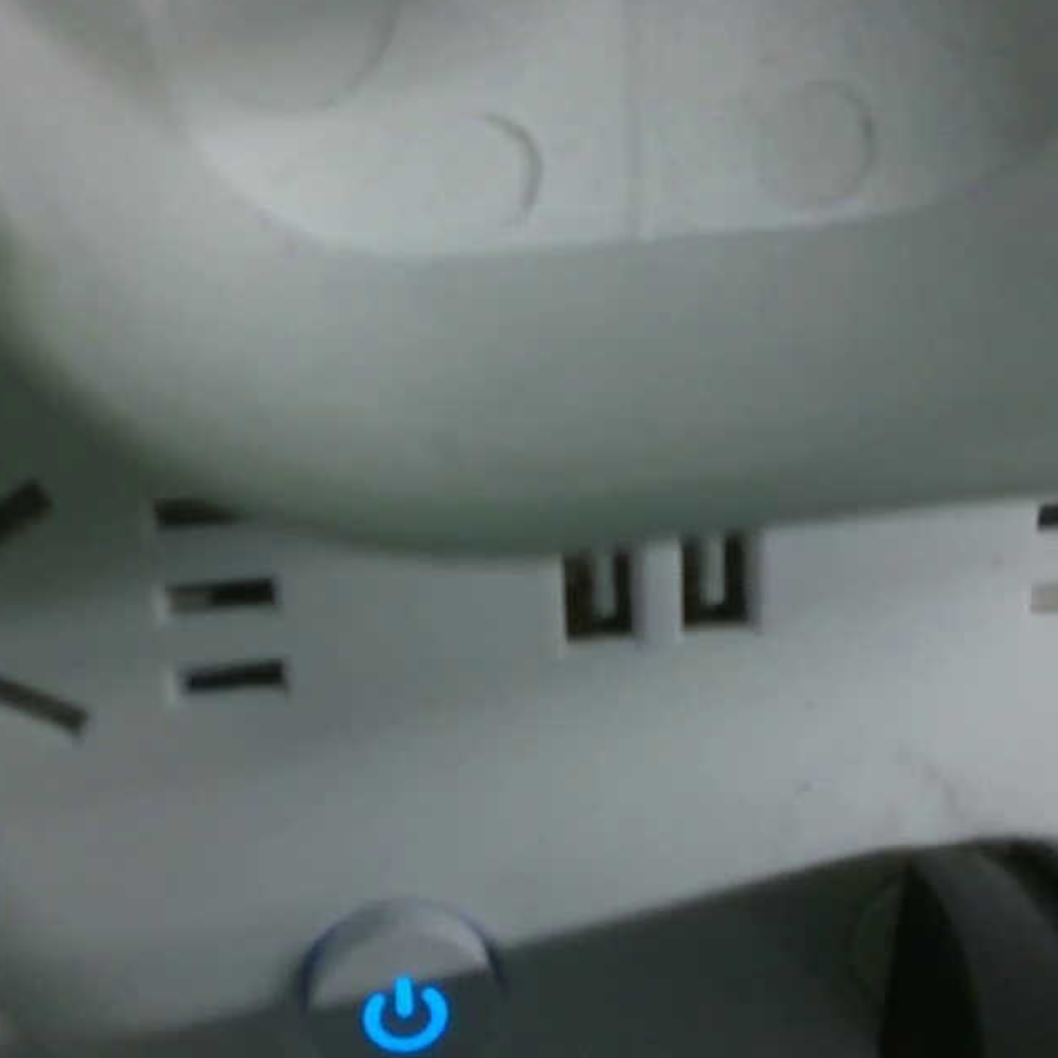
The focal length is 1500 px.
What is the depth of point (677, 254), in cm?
9.9
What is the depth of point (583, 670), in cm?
11.0
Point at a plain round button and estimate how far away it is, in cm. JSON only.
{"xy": [405, 995], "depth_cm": 11.4}
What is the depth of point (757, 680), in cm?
11.2
